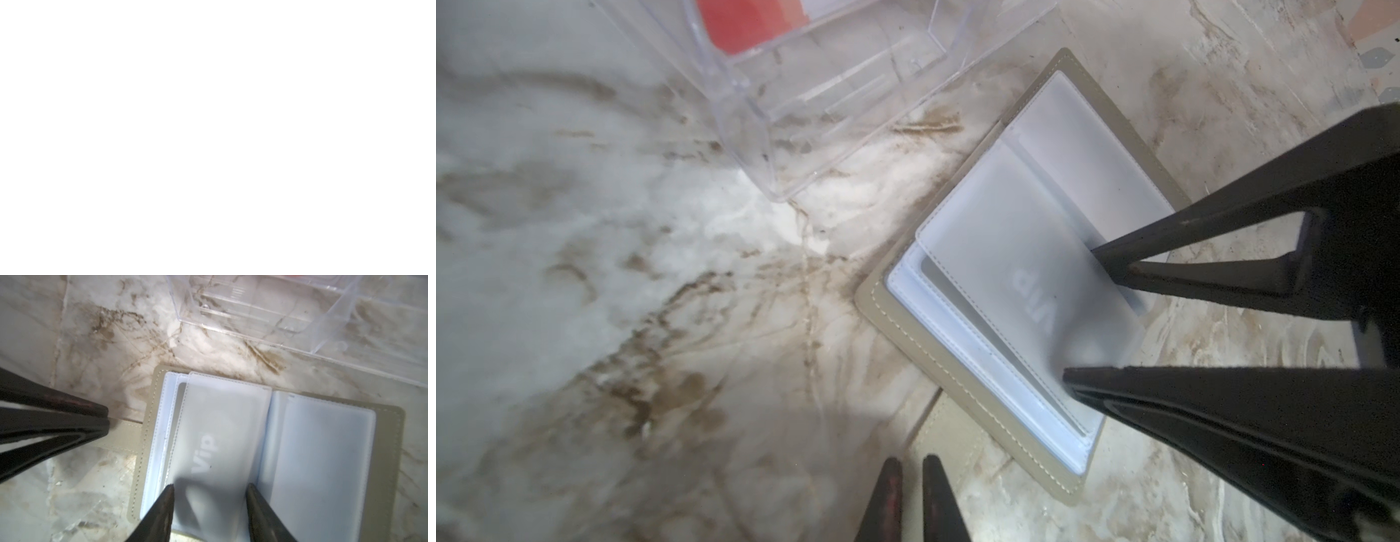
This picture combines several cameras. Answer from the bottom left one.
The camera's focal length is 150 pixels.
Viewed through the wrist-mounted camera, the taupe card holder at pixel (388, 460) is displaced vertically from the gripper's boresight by 1.6 cm up.
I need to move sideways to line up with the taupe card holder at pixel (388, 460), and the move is 11.5 cm right.
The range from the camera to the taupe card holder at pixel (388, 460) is 9.7 cm.
